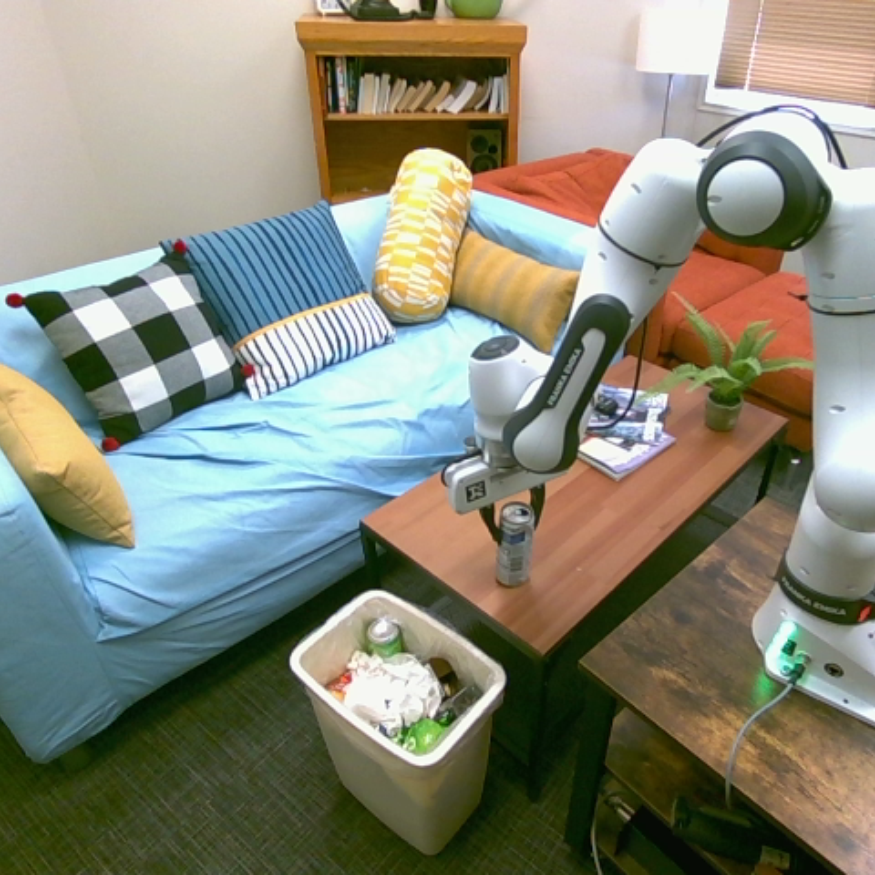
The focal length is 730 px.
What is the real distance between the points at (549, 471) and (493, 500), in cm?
20.2
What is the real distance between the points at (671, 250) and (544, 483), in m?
0.462
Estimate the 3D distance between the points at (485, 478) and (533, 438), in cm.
19.8
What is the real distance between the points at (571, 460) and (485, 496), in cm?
21.8
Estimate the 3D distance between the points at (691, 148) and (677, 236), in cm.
8.7
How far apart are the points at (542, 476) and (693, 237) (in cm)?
45.4
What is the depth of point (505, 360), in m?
0.954
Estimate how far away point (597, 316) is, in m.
0.810
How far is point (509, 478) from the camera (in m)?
1.089
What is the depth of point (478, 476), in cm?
105.9
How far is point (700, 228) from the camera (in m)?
0.778
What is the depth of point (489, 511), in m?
1.114
